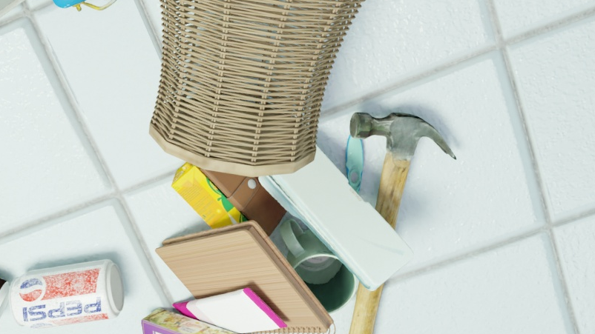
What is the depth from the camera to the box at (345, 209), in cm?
79.5
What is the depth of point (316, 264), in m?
0.807
